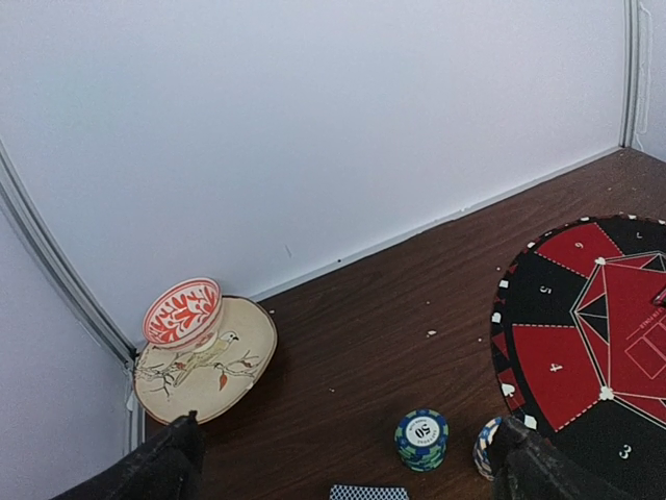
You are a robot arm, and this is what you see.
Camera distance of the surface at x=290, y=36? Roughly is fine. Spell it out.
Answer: thirty-five centimetres
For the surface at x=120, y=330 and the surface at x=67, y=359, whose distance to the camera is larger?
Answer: the surface at x=120, y=330
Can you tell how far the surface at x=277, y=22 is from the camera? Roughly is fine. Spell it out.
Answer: thirty-four centimetres
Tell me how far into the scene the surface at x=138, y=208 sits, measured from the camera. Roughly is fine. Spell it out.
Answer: thirty-nine centimetres
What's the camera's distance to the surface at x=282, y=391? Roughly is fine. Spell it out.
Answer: thirty-six centimetres
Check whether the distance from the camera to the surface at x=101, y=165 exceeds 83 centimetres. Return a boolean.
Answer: false
